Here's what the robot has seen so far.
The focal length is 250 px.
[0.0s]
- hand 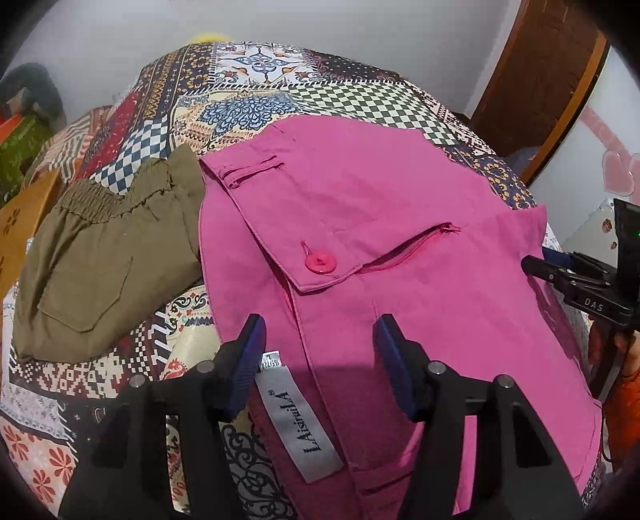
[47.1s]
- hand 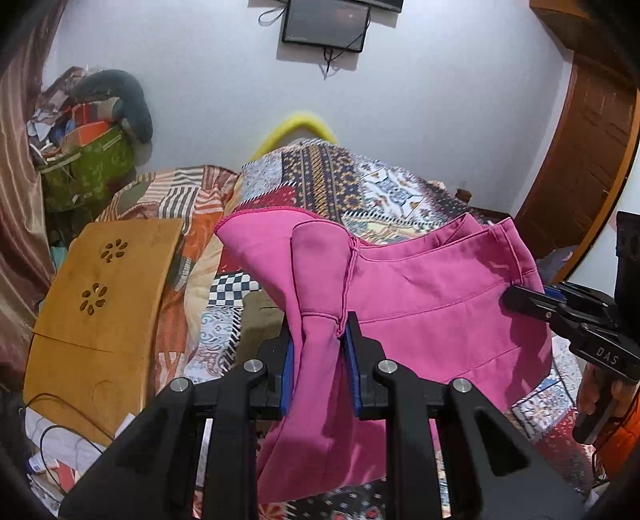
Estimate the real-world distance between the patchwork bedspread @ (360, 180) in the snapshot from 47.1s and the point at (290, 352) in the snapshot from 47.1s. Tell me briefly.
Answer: ~53.6 cm
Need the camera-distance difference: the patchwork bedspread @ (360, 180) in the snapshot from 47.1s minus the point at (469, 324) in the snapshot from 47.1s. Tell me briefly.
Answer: 42.5 cm farther.
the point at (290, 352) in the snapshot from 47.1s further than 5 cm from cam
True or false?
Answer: true
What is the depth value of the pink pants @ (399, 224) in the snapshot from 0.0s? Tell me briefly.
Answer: The pink pants @ (399, 224) in the snapshot from 0.0s sits about 16.0 cm away.
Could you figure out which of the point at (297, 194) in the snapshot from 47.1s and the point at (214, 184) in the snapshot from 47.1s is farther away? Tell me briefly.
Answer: The point at (214, 184) in the snapshot from 47.1s is more distant.
